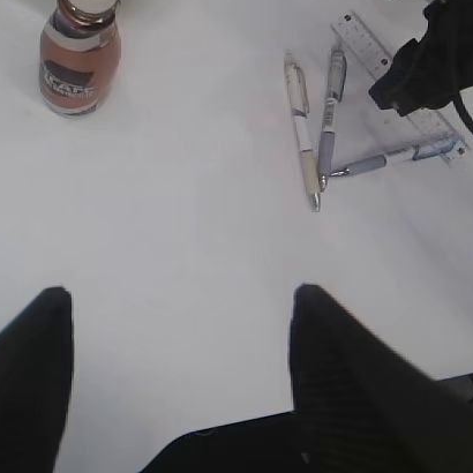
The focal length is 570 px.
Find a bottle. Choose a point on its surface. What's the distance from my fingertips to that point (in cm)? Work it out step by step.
Where the fingertips would meet: pixel (184, 326), depth ≈ 12.0 cm
Bottle: pixel (81, 40), depth ≈ 36.0 cm
Ahead = object depth − fingertip depth = 36.0 − 12.0 = 24.0 cm
Right of the fingertips ≈ -6.1 cm
Down from the fingertips ≈ -11.8 cm
Distance = √(ahead² + right² + down²) = √(24.0² + (-6.1)² + (-11.8)²) = 27.4 cm
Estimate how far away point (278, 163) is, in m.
0.502
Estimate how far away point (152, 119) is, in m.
0.484
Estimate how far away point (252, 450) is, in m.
0.444
